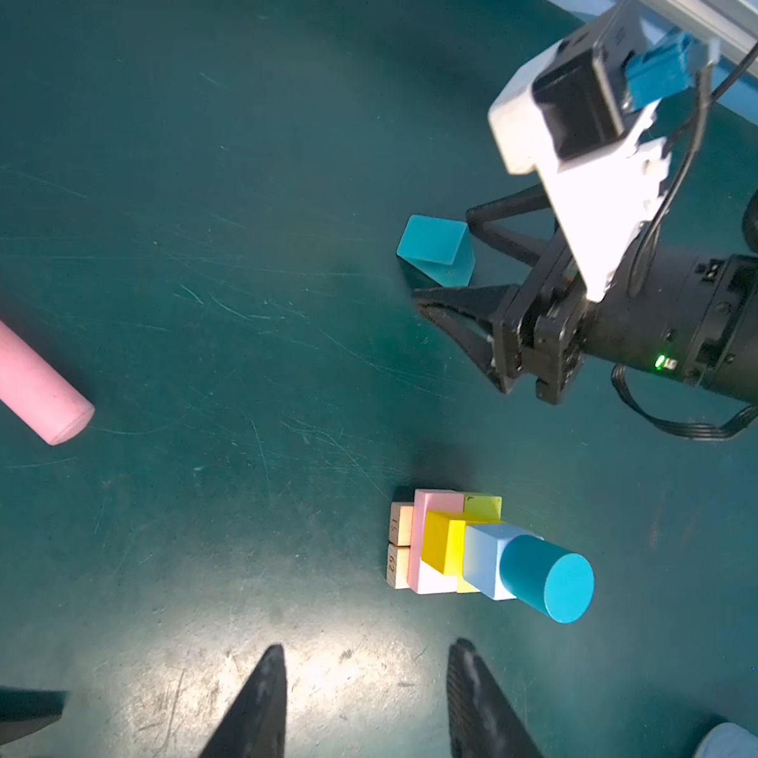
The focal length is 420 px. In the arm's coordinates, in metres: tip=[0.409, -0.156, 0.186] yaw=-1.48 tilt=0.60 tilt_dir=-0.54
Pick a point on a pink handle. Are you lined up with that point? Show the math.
Pink handle: at (2, 361)
Where the gripper would land, going straight down: (252, 514)
Error right in the image ≈ -0.110 m
Error up in the image ≈ 0.077 m
Image right, in the arm's axes = (cos(yaw), sin(yaw)) = (cos(-1.48), sin(-1.48)) = (0.091, -0.996)
Image up, in the arm's axes = (-sin(yaw), cos(yaw)) = (0.996, 0.091)
Move = error right · image right + error up · image up = -0.110 · (0.091, -0.996) + 0.077 · (0.996, 0.091) = (0.067, 0.117) m
Target = tip + move = (0.409, -0.156) + (0.067, 0.117) = (0.476, -0.039) m
Distance to move = √(0.067² + 0.117²) = 0.135 m
Lined up (within 0.02 m)? 0.135 ≥ 0.02, so no
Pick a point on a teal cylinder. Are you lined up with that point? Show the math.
Teal cylinder: at (546, 575)
Where the gripper would land, going straight down: (252, 514)
Error right in the image ≈ 0.114 m
Error up in the image ≈ -0.013 m
Image right, in the arm's axes = (cos(yaw), sin(yaw)) = (cos(-1.48), sin(-1.48)) = (0.091, -0.996)
Image up, in the arm's axes = (-sin(yaw), cos(yaw)) = (0.996, 0.091)
Move = error right · image right + error up · image up = 0.114 · (0.091, -0.996) + (-0.013) · (0.996, 0.091) = (-0.003, -0.115) m
Target = tip + move = (0.409, -0.156) + (-0.003, -0.115) = (0.406, -0.271) m
Distance to move = √((-0.003)² + (-0.115)²) = 0.115 m
Lined up (within 0.02 m)? 0.115 ≥ 0.02, so no
